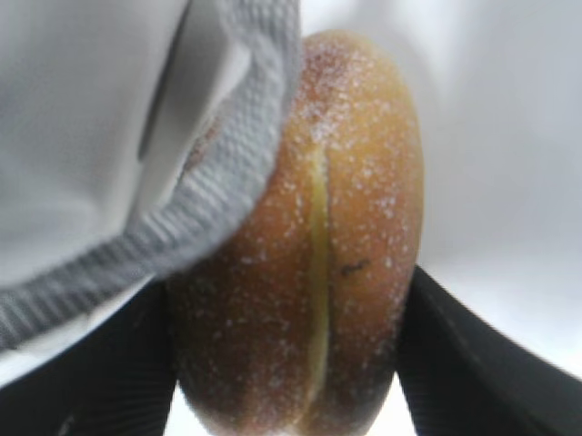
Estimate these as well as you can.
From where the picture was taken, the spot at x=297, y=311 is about 9 centimetres away.
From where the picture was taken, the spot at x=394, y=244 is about 9 centimetres away.
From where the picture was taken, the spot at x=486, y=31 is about 12 centimetres away.
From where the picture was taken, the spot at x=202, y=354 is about 9 centimetres away.
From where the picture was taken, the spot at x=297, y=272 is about 9 centimetres away.
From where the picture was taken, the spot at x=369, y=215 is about 9 centimetres away.
